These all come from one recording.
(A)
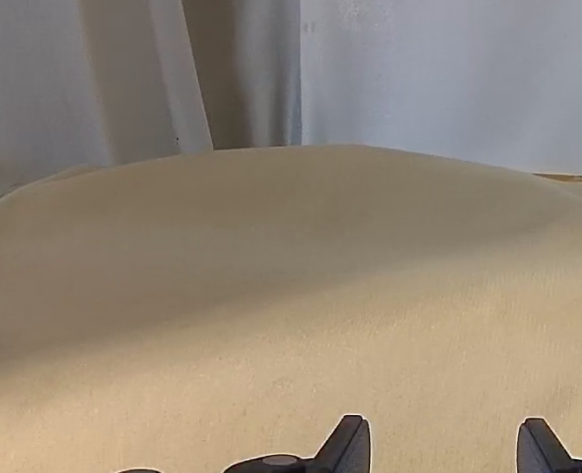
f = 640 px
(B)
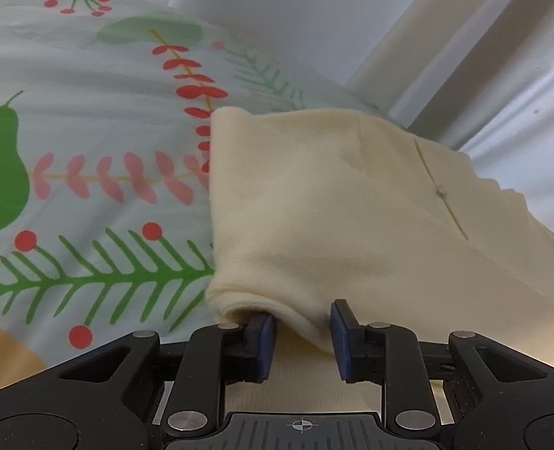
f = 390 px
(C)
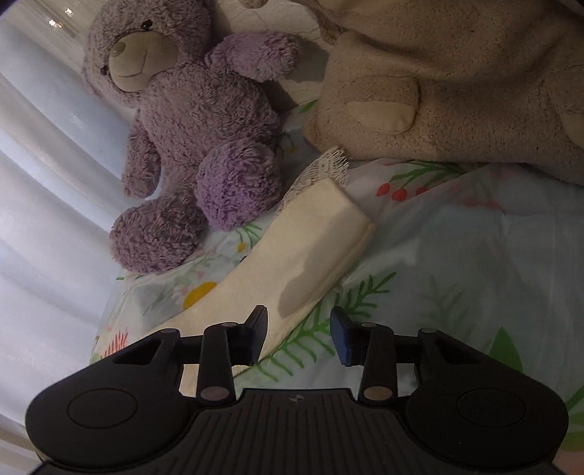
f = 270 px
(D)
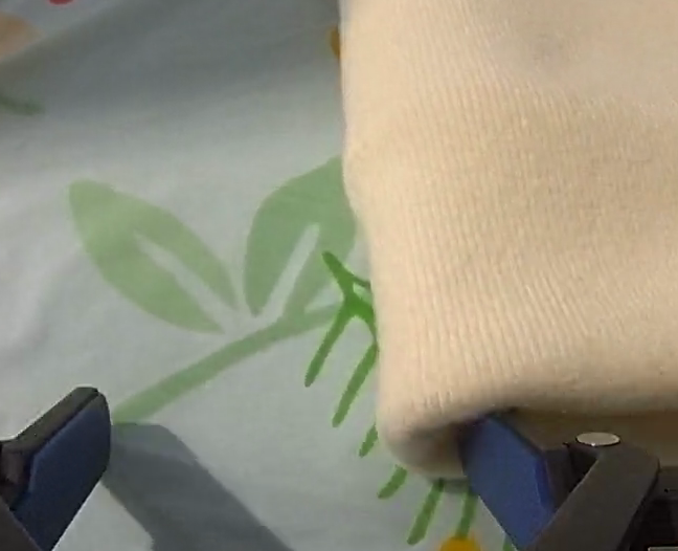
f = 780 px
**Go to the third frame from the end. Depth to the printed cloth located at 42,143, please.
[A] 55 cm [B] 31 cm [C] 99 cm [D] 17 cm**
D

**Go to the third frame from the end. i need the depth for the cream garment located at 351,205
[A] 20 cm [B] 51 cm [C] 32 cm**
A

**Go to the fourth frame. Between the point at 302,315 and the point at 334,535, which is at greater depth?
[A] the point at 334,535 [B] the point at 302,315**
B

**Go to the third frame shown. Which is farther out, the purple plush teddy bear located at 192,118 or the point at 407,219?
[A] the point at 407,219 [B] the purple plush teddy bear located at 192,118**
B

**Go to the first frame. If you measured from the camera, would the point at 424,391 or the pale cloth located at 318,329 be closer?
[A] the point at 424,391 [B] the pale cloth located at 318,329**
A

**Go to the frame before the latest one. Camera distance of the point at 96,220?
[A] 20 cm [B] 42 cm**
B

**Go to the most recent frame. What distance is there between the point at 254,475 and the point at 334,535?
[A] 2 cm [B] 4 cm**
A

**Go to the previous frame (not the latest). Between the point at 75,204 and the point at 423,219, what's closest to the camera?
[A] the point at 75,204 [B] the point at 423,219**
B

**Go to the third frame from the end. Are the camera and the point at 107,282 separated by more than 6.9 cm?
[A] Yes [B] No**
A

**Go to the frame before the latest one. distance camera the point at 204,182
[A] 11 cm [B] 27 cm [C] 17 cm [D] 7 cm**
B

